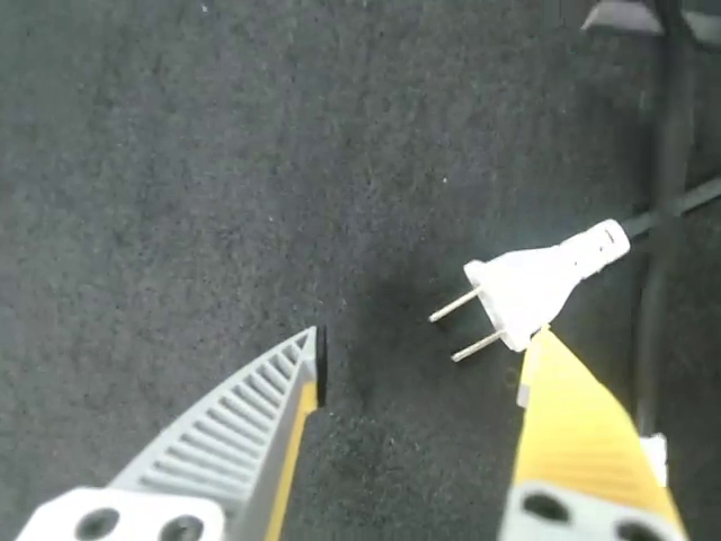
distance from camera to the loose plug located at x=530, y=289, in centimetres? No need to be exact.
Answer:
13 centimetres
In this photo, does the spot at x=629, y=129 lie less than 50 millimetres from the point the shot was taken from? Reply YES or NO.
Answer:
NO
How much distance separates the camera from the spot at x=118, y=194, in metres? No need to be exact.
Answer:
0.14 metres
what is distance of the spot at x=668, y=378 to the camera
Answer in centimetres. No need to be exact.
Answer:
14 centimetres
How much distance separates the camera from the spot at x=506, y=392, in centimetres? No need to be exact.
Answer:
14 centimetres
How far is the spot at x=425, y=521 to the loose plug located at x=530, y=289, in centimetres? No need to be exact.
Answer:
7 centimetres
